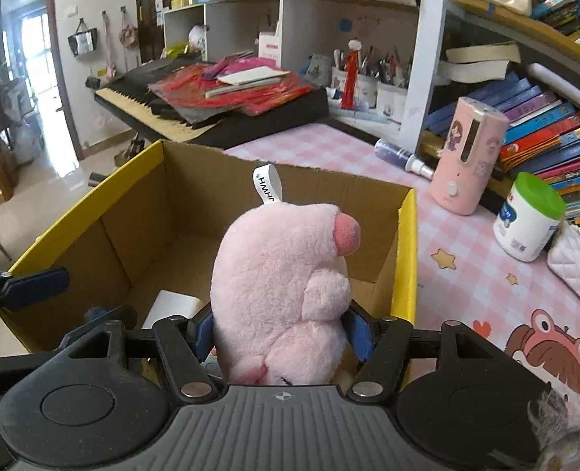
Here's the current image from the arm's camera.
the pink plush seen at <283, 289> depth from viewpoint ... 10.9 cm
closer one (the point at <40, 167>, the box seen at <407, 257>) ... the box seen at <407, 257>
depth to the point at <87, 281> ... 20.0 cm
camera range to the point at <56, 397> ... 4.0 cm
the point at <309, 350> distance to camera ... 10.4 cm
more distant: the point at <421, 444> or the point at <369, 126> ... the point at <369, 126>
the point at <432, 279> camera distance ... 29.7 cm
